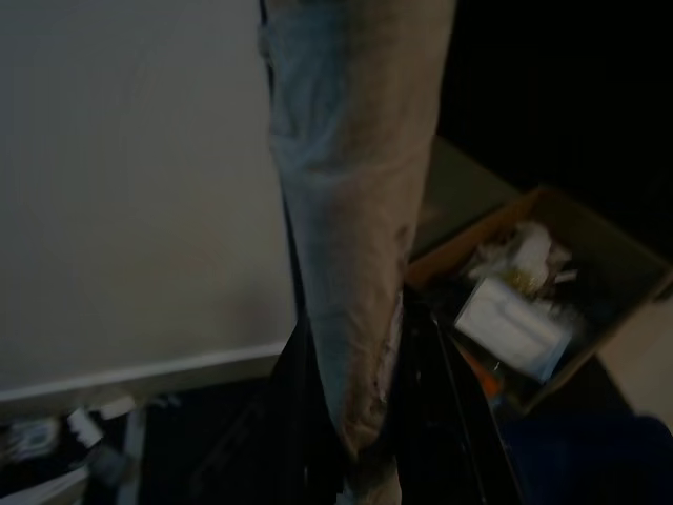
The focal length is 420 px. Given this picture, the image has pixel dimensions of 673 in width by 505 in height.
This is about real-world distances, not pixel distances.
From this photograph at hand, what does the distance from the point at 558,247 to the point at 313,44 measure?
0.884m

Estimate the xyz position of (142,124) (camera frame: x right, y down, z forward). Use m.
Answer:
(-0.165, -0.111, 0.354)

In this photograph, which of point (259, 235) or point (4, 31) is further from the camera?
point (259, 235)

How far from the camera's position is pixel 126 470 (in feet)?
2.074

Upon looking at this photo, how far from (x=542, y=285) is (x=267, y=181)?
56.6 cm

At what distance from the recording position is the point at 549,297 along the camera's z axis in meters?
0.777

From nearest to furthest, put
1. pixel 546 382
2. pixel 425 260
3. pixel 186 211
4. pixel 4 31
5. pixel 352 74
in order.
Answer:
pixel 352 74 < pixel 4 31 < pixel 186 211 < pixel 546 382 < pixel 425 260

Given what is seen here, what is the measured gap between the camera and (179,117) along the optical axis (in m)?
0.355

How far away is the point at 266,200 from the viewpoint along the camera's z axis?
0.445m

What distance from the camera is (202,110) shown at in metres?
0.354

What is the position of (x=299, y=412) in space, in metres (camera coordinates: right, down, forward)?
(-0.005, 0.023, 0.061)

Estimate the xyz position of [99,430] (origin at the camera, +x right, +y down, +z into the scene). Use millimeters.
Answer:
(-382, 285, 667)

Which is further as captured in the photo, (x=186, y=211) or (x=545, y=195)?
(x=545, y=195)

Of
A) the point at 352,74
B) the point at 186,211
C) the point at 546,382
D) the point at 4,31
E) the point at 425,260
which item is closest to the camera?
the point at 352,74

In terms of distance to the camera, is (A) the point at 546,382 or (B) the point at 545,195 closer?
(A) the point at 546,382

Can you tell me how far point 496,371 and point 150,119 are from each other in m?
0.585

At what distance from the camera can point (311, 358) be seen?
0.230ft

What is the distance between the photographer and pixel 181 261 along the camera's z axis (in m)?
0.489

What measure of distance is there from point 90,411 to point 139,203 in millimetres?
460

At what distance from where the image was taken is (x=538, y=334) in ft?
2.132

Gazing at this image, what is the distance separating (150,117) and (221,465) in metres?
0.532

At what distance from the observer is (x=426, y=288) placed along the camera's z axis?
0.771 meters

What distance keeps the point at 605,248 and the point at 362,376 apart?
2.904ft
